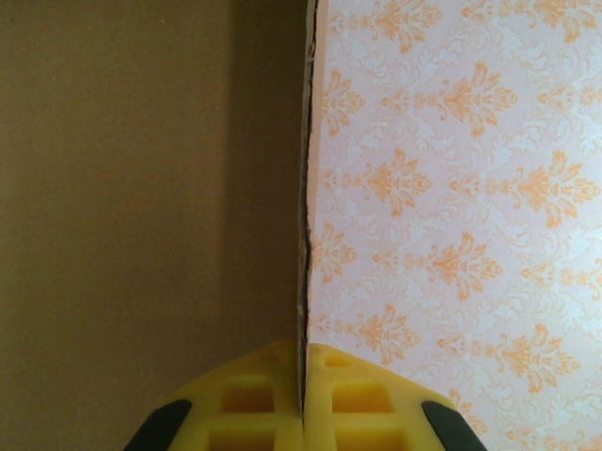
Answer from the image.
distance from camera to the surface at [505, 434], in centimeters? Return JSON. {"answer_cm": 32}
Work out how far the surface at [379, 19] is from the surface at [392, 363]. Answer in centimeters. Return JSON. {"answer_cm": 32}
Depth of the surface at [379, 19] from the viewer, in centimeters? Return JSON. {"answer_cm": 33}
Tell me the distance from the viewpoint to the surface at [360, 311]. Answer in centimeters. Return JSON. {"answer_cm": 35}
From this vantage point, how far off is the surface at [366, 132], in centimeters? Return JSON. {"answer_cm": 34}
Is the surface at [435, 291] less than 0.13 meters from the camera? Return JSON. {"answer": false}
